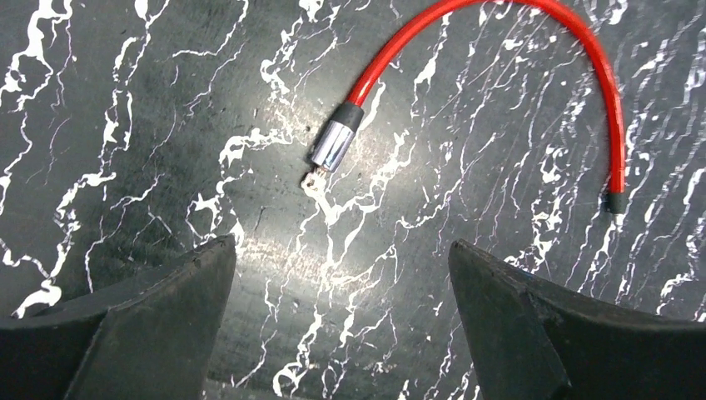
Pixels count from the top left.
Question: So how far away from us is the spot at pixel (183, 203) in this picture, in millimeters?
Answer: About 297 millimeters.

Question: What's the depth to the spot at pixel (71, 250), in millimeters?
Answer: About 279 millimeters.

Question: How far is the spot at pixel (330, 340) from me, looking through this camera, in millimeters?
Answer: About 358 millimeters.

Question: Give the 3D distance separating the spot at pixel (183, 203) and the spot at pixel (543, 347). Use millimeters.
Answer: About 284 millimeters.

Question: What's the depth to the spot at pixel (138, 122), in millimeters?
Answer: About 278 millimeters.

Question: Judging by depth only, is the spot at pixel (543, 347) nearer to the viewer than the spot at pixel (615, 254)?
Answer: Yes.

